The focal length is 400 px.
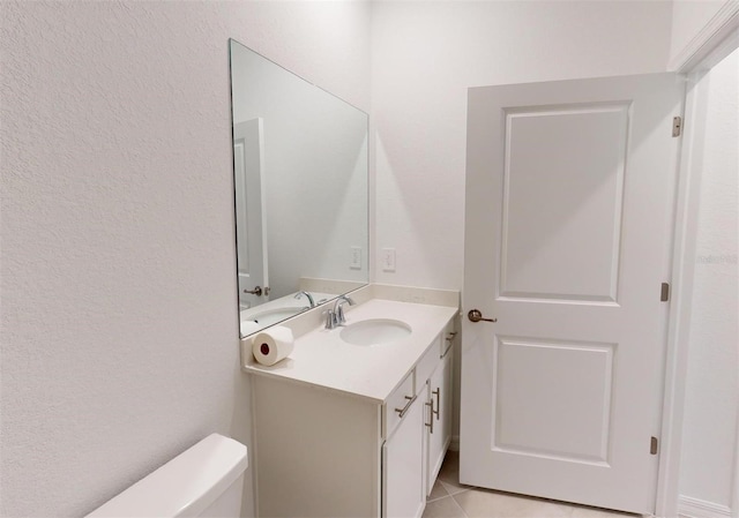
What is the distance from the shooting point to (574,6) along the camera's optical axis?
6.44ft

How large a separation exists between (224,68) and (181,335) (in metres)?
0.83

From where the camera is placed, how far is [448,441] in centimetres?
226

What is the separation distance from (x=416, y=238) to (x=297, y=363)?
1.17 m

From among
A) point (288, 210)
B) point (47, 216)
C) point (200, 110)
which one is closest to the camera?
point (47, 216)

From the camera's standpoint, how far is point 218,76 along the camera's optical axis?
4.05 ft

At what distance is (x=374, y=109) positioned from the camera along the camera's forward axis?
237cm

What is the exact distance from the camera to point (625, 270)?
1.75m

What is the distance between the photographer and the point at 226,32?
1263 millimetres

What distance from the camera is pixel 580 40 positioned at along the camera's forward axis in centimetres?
198

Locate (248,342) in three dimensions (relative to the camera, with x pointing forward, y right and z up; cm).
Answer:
(140, -42, -29)

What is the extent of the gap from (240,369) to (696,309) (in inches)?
76.7

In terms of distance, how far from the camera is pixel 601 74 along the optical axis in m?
1.97

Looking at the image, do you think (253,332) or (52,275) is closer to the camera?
(52,275)

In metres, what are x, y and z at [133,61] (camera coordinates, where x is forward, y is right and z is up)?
(0.96, -0.57, 0.47)

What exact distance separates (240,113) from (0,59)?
2.24 feet

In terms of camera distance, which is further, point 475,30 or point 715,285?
point 475,30

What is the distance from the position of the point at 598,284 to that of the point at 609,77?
2.88 feet

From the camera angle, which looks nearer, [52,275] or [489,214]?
[52,275]

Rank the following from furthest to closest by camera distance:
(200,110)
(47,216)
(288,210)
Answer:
(288,210) > (200,110) > (47,216)

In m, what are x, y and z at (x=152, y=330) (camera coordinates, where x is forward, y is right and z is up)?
(1.04, -0.56, -0.19)

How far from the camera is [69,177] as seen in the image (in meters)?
0.84

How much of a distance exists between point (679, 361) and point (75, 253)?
2228 millimetres
